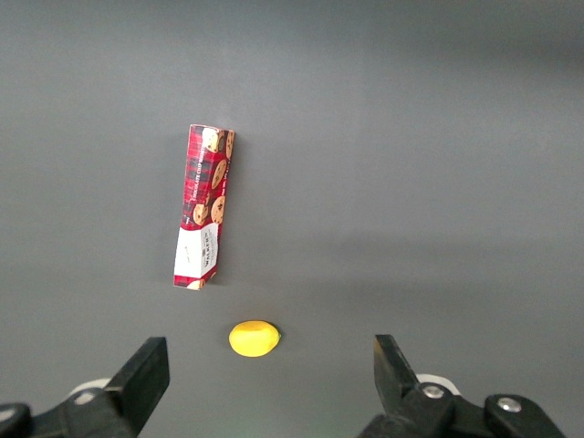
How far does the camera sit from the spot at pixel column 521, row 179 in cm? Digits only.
56.7
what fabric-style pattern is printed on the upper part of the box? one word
plaid
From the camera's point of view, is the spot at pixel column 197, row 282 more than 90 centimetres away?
Nope.
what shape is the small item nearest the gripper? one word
oval
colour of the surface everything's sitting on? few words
plain grey
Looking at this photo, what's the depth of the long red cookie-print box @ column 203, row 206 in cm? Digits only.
50.0
